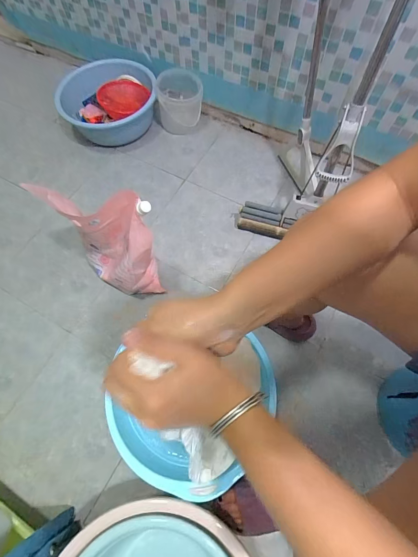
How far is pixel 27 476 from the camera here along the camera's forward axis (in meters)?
0.635

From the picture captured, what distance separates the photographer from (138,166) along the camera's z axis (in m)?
1.032

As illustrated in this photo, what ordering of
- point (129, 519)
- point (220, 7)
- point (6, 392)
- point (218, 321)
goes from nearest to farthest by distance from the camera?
point (218, 321)
point (129, 519)
point (6, 392)
point (220, 7)

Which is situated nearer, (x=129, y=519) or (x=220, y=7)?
(x=129, y=519)

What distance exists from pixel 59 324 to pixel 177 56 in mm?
986

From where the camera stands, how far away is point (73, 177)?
1060 mm

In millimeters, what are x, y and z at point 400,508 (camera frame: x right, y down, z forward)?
(212, 255, 314)

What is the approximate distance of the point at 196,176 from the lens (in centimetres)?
99.9

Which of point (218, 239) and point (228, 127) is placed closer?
point (218, 239)

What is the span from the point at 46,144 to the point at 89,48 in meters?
0.455

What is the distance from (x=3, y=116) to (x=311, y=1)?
123.6 cm

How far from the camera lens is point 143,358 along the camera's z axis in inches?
9.08

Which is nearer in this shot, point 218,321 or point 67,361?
point 218,321

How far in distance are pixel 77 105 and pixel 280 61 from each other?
0.787 meters

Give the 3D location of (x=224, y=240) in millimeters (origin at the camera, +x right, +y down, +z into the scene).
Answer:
(48, -118, 881)

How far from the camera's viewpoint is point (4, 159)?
108.0 centimetres

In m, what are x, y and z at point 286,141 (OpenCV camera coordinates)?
(0.278, -0.495, 1.020)

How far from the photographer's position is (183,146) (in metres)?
1.067

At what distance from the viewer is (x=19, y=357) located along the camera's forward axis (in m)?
0.748

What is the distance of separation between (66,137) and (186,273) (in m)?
0.790

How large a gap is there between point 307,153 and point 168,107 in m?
0.509

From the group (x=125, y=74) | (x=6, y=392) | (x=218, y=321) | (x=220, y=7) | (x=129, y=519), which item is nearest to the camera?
(x=218, y=321)

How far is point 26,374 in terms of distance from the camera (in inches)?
28.67
